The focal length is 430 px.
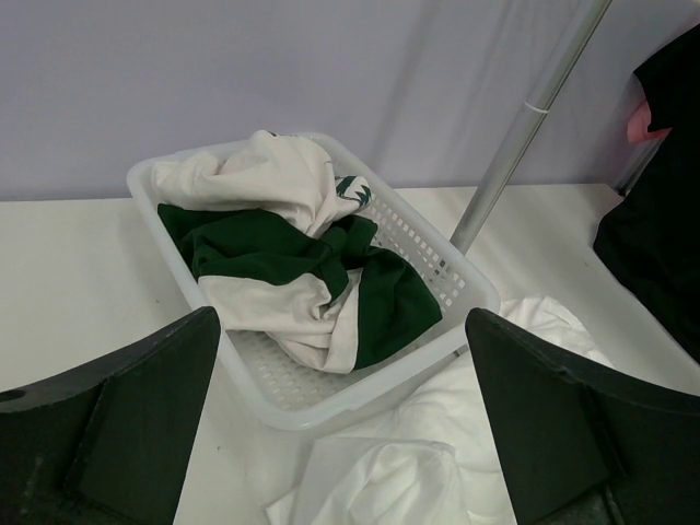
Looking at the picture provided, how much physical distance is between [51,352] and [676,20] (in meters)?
0.921

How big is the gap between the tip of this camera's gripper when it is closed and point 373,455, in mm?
205

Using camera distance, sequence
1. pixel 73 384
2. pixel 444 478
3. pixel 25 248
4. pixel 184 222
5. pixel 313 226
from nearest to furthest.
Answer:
pixel 73 384
pixel 444 478
pixel 313 226
pixel 184 222
pixel 25 248

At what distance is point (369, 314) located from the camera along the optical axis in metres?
0.421

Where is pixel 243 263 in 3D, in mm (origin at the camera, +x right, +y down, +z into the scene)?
(-96, -3, 376)

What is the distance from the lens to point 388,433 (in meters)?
0.382

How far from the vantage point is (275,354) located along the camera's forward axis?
43.6 cm

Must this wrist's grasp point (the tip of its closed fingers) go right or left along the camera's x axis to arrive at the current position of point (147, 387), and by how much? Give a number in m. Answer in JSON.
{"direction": "left", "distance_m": 0.045}

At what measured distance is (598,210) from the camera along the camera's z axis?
0.781 m

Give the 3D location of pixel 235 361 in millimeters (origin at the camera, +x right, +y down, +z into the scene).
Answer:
(-86, 71, 316)

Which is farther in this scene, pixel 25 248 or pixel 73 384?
pixel 25 248

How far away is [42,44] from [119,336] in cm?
30.2

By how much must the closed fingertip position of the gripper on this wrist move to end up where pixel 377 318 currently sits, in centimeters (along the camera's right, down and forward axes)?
(2.8, 3.2, 27.1)

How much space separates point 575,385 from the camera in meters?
0.082

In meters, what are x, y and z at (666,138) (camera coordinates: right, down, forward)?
(0.489, -0.199, 0.654)

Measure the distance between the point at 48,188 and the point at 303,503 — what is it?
0.489m

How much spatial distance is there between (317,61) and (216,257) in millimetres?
289

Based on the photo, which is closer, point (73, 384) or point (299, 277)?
point (73, 384)

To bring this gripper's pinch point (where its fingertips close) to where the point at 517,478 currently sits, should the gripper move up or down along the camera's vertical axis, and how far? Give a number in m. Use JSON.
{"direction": "down", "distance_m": 0.035}

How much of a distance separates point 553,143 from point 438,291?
457mm

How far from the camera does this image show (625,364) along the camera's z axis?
0.526 m

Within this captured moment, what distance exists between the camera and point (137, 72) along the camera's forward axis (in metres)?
0.466

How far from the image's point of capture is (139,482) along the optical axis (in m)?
0.093

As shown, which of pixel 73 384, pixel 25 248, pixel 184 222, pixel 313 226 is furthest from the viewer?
pixel 25 248

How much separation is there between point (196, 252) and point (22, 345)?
193 mm

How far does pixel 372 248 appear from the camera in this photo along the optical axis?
44.4 centimetres
